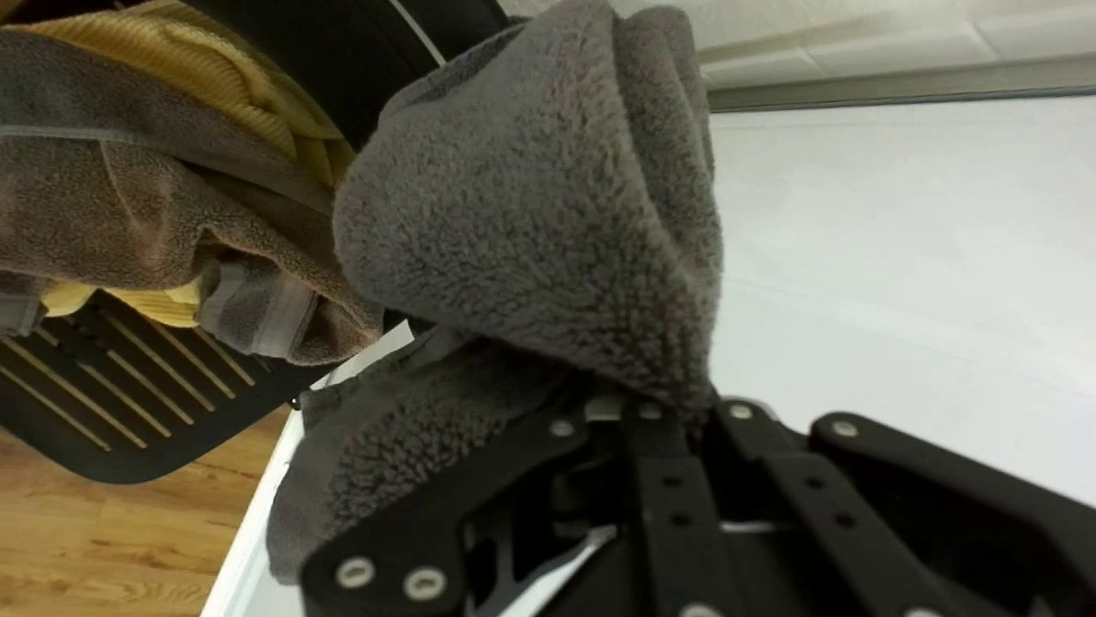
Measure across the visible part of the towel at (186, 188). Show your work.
Actual span ≈ 15.7 cm
Edge pixels: (155, 289), (212, 108)
Span in the image = √((212 - 155)² + (289 - 108)²) = 190 px
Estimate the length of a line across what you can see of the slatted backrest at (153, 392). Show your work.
Actual span ≈ 18.3 cm
Edge pixels: (124, 483), (174, 328)
Span in the image = √((174 - 124)² + (483 - 328)²) = 163 px
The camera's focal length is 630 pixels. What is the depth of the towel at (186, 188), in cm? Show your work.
Depth = focal length · actual span / span in the image = 630 · 15.7 / 190 = 52.1 cm
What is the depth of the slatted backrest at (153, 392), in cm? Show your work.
Depth = focal length · actual span / span in the image = 630 · 18.3 / 163 = 70.7 cm
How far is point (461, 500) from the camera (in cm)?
9.9
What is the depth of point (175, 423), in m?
0.718
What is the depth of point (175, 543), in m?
1.229
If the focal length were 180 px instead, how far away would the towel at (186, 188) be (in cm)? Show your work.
Depth = focal length · actual span / span in the image = 180 · 15.7 / 190 = 14.9 cm
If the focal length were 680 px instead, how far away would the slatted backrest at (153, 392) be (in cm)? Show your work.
Depth = focal length · actual span / span in the image = 680 · 18.3 / 163 = 76.3 cm
